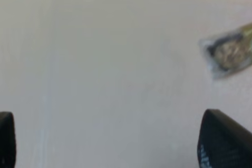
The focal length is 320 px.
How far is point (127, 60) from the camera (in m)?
0.38
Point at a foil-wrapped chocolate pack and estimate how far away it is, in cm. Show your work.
Position in the image: (235, 49)
Opposite edges: (230, 31), (243, 69)
Apparent size = sqrt((243 - 230)^2 + (69 - 31)^2) = 40 px
Physical size ≈ 4.4 cm
Distance = focal length * physical size / apparent size = 320 * 4.4 / 40 = 35.2 cm
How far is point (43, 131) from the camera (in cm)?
38.1
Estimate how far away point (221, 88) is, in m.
0.36
